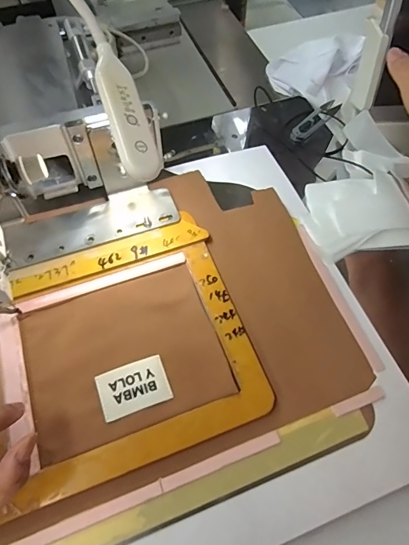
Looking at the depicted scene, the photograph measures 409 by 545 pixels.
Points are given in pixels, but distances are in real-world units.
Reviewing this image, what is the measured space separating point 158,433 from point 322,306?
19.2 cm

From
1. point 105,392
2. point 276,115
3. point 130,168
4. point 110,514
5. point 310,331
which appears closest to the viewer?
point 130,168

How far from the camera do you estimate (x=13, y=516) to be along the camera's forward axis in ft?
0.903

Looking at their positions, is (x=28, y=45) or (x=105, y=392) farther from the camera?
(x=28, y=45)

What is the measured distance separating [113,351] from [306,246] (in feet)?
0.731

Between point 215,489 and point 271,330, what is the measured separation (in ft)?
0.470

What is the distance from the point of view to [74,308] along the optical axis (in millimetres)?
359

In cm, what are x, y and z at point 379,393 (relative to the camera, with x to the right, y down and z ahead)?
(15.4, 10.6, 32.9)

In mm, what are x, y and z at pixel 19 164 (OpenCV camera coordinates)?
(-126, -73, 255)

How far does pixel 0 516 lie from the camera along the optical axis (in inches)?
10.74

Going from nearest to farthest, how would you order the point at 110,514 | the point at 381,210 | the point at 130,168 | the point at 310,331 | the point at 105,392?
1. the point at 130,168
2. the point at 110,514
3. the point at 105,392
4. the point at 310,331
5. the point at 381,210

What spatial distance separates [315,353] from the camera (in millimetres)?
347

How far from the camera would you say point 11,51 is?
0.395 m

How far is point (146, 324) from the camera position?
0.354m

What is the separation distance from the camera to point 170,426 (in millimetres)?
309

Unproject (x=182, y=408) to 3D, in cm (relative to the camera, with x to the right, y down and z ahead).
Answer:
(-1.9, 11.5, 31.6)

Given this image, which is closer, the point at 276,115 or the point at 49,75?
the point at 49,75

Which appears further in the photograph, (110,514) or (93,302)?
(93,302)

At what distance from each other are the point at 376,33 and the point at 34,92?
0.365 meters

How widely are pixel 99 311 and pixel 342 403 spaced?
23.5cm

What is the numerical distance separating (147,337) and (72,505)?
0.141 m

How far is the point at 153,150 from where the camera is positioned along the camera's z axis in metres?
0.266

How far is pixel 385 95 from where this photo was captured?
433 mm
